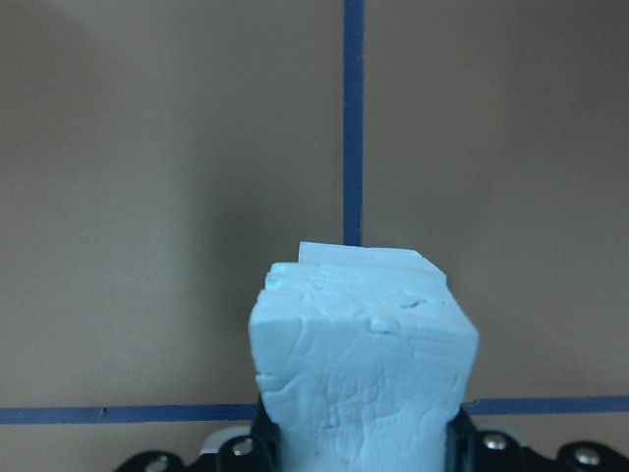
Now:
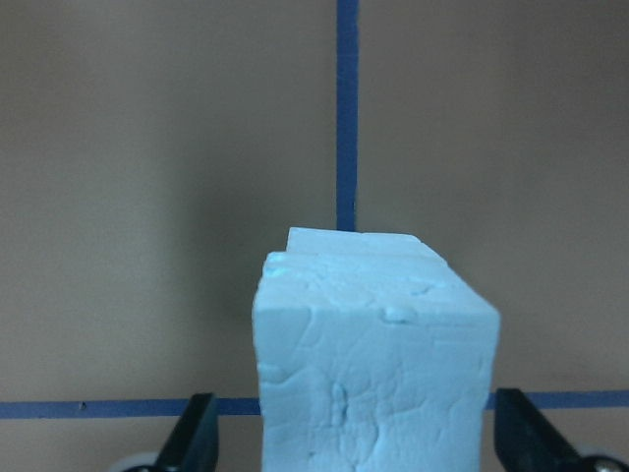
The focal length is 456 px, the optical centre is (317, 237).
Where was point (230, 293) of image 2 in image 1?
[244, 304]
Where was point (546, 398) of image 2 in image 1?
[543, 404]
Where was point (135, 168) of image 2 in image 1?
[157, 188]
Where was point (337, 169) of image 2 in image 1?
[344, 188]
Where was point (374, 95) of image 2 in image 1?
[379, 121]
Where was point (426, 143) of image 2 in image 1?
[426, 164]
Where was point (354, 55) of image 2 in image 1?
[360, 84]
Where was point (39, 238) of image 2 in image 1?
[67, 253]
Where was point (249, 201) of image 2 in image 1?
[262, 218]
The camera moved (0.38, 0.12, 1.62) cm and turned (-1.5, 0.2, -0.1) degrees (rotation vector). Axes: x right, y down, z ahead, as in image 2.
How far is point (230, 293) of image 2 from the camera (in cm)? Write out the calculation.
Match in image 1: (244, 304)
Lens distortion: small
With the camera's turn undone = (244, 304) rotated by (1.5, -0.2, 0.1) degrees = (243, 292)
Shift in x = 243 - 230 = 13 px
Pixels from centre = 243 - 317 = -74 px
Depth = (focal length * move right - pixels from centre * move ahead) / shift = (456 * 0.38 - (-74) * 1.62) / 13 = (173.28 - (-119.88)) / 13 = 293.16 / 13 = 22.6 cm
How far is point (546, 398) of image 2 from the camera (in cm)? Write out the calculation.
Match in image 1: (543, 404)
Lens distortion: small
With the camera's turn undone = (543, 404) rotated by (1.5, -0.2, 0.1) degrees = (539, 391)
Shift in x = 539 - 546 = -7 px, too small to triangulate
Depth by eye ≈ 24.2 cm
